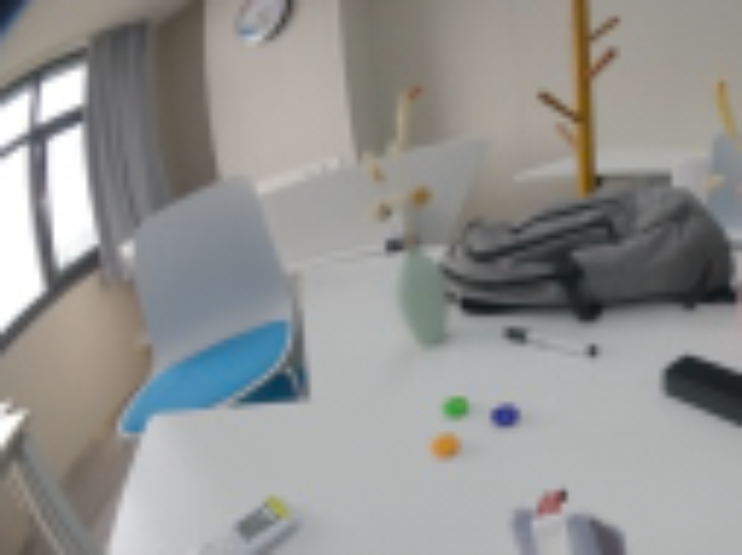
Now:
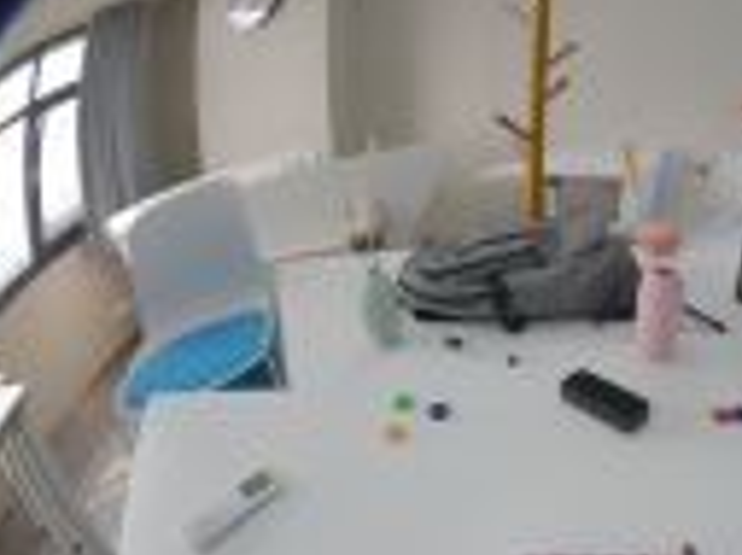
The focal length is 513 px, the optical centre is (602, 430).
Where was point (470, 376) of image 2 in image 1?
[540, 372]
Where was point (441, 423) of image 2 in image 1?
[507, 430]
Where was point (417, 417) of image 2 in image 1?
[476, 425]
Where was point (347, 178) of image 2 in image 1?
[376, 179]
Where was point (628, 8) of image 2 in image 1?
[655, 0]
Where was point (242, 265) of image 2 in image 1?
[261, 273]
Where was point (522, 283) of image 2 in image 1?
[595, 260]
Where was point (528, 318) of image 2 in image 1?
[604, 303]
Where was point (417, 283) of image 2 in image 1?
[465, 268]
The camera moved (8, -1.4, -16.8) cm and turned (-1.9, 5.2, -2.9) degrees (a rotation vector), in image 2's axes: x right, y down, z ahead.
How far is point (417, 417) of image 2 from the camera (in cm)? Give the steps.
Same point in image 1: (476, 425)
Lens distortion: too large to triangulate
Estimated depth ≈ 70.7 cm
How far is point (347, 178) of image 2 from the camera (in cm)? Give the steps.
Same point in image 1: (376, 179)
Lens distortion: too large to triangulate
Estimated depth ≈ 145.7 cm
